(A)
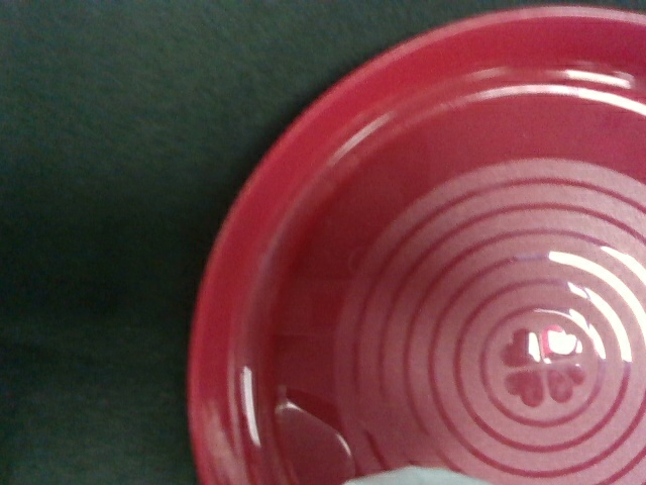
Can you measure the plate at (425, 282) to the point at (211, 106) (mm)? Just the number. 78
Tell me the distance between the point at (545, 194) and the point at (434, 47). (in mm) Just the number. 51
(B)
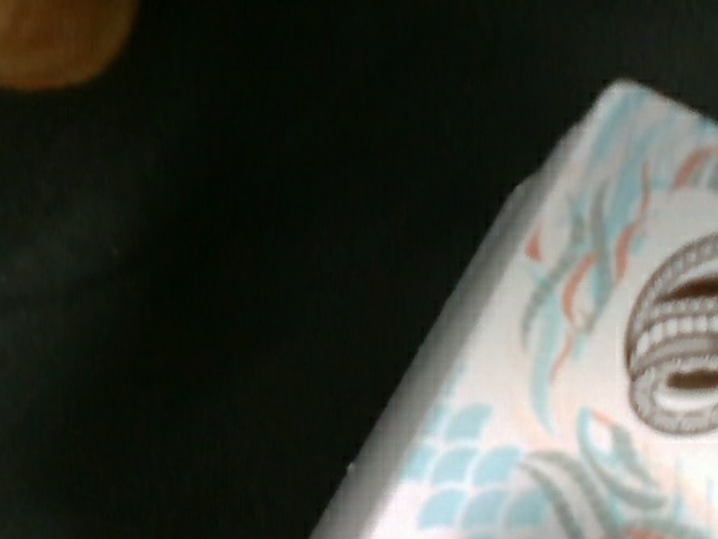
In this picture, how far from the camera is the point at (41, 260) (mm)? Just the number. 188
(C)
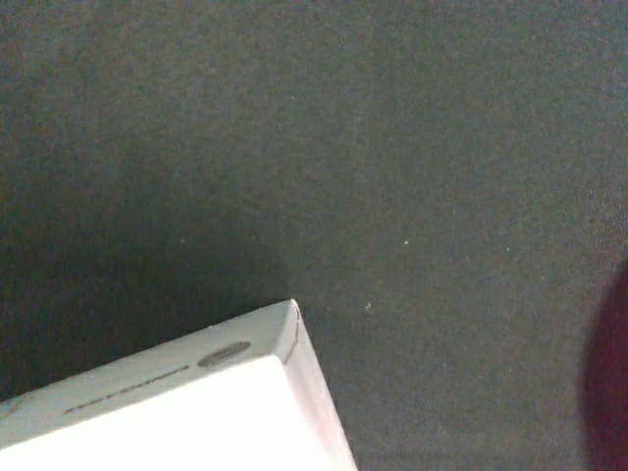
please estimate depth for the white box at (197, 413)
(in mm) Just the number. 136
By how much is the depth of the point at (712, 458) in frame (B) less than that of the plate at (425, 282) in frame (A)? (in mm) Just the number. 84
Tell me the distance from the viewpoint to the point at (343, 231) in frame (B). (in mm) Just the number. 185
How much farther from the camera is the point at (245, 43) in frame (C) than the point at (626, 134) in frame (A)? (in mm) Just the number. 61
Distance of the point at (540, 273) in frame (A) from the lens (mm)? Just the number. 170
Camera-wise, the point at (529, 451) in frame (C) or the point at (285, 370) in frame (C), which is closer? point at (285, 370) in frame (C)
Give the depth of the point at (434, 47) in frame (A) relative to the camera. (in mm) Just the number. 155
